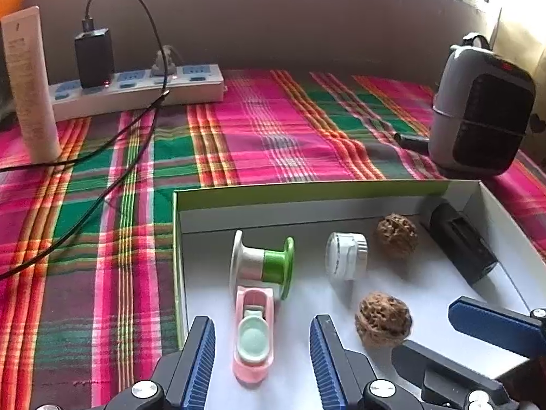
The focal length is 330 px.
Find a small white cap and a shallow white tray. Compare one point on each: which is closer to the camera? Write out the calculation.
Small white cap: pixel (346, 255), depth ≈ 18.0 cm
Shallow white tray: pixel (506, 224), depth ≈ 20.9 cm
Comparison: 18.0 < 20.9
Closer: small white cap
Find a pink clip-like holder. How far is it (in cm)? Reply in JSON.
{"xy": [255, 338], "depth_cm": 14.2}
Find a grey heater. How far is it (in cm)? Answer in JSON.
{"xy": [481, 110], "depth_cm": 24.9}
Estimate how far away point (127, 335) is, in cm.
16.1
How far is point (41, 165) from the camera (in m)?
0.25
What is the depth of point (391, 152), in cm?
30.9
